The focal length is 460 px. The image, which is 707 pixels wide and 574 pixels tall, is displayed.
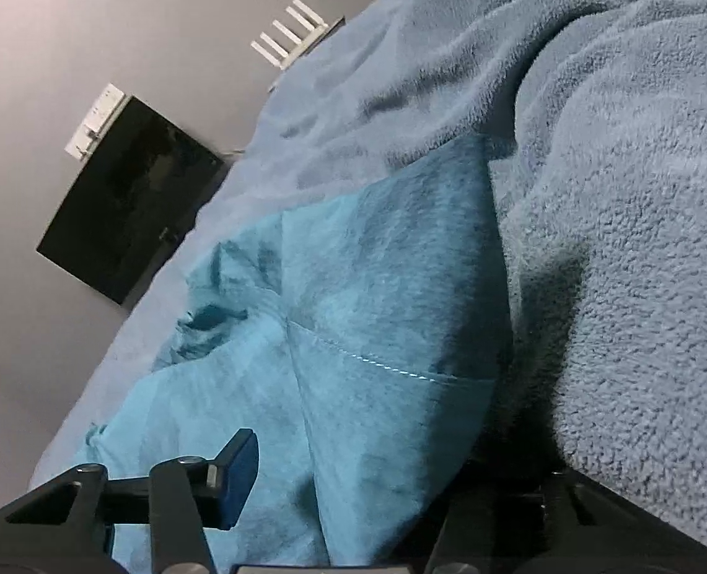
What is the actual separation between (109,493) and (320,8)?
201.6cm

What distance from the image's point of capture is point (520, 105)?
0.212 m

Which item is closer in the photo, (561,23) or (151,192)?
(561,23)

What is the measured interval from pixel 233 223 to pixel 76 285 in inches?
64.61

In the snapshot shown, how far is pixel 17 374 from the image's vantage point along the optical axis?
1.907m

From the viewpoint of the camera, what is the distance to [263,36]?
167.8 cm

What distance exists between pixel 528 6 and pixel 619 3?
50 millimetres

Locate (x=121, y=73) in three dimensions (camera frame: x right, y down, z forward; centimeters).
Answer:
(-94.9, -92.6, 159.7)

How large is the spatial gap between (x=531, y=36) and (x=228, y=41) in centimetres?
182.0

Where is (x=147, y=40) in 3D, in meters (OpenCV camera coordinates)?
(-0.831, -1.059, 1.572)

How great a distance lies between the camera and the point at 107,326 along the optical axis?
1.945 meters

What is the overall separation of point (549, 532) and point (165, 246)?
1.907m

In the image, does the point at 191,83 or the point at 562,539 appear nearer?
the point at 562,539

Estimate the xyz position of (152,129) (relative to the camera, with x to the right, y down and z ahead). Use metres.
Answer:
(-0.777, -0.637, 1.602)

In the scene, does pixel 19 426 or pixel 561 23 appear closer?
pixel 561 23

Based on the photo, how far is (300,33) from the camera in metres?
1.702

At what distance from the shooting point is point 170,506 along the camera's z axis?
0.070 meters

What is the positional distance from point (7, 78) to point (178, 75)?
0.837 metres

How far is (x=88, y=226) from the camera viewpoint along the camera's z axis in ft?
5.422

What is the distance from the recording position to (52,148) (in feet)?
5.321

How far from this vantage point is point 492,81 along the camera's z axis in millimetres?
222

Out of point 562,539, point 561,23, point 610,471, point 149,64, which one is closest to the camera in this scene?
point 562,539

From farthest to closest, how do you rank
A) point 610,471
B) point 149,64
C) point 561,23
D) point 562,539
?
point 149,64 > point 561,23 > point 610,471 > point 562,539
